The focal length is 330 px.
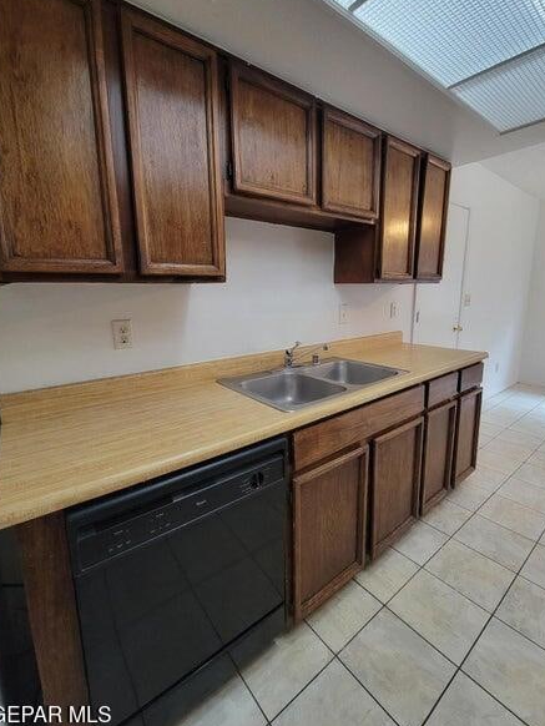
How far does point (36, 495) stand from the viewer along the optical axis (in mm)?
741

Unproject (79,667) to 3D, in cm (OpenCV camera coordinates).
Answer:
(-47, 74, 86)

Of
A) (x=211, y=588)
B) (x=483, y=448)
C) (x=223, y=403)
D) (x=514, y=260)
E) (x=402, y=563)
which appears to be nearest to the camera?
(x=211, y=588)

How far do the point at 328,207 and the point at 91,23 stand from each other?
1.01 meters

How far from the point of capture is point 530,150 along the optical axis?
2.63 metres

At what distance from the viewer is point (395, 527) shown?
1.76 metres

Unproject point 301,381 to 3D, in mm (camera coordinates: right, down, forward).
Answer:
(156, 93, 1784)

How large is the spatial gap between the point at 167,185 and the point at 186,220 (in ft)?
0.39

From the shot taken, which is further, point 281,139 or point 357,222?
point 357,222

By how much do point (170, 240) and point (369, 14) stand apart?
946mm

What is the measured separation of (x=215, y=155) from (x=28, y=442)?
110cm

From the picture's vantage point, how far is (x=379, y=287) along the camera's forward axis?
7.88ft

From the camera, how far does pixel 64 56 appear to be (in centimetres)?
89

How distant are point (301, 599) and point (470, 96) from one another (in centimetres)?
228

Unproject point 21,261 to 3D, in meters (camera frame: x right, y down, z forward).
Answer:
(-0.67, -0.28, 0.91)

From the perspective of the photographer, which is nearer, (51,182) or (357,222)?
(51,182)

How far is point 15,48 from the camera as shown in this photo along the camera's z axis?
0.84m

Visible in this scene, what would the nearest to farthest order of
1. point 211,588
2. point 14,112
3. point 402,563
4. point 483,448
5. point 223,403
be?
point 14,112 < point 211,588 < point 223,403 < point 402,563 < point 483,448

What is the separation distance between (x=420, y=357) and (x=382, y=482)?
85 centimetres

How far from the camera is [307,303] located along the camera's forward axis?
1.99m

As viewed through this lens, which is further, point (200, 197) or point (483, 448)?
point (483, 448)

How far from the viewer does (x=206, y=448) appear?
944 mm

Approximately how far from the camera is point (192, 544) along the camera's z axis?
38.2 inches
